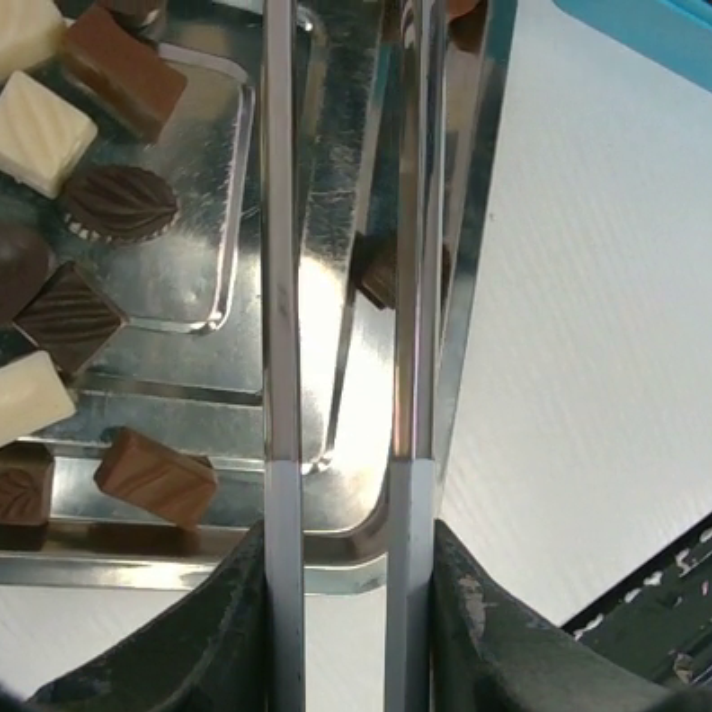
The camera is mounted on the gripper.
- How wide is the brown cube at 150,475, so I know how far to open the claw? Give it in cm. Leave out the unit.
= 2.1
- Tell me the distance from the camera to the white cube at 38,133. Give it in cm. Leave out the unit.
= 22.0
- Check the length of the brown cube at 150,475. Give it in cm. Leave out the unit.
= 3.7
- Find the depth of the brown cube at 150,475. Give it in cm. Leave out the unit.
= 24.6
